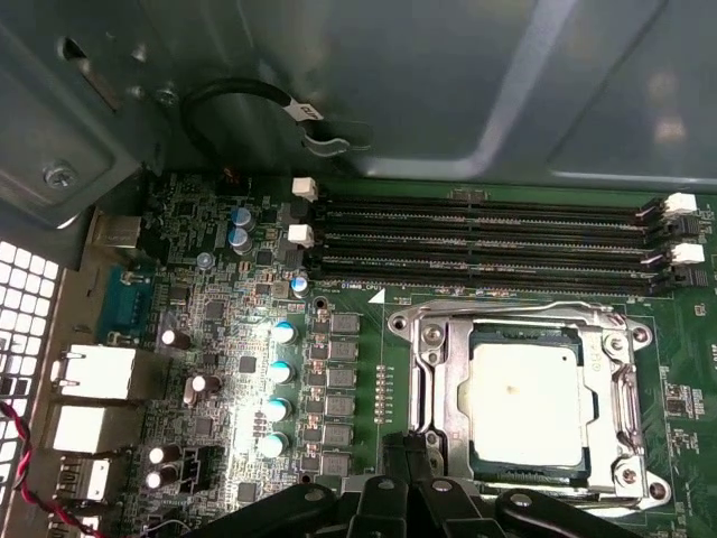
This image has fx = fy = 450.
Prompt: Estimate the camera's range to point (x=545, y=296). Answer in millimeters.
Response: 177 mm

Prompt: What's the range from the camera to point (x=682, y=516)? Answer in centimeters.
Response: 15.6 cm

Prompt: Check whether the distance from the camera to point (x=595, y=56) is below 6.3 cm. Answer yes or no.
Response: no

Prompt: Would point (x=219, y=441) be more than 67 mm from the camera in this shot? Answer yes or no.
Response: yes

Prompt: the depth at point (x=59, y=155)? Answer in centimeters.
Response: 11.9 cm

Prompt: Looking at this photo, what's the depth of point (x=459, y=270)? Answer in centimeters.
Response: 18.1 cm

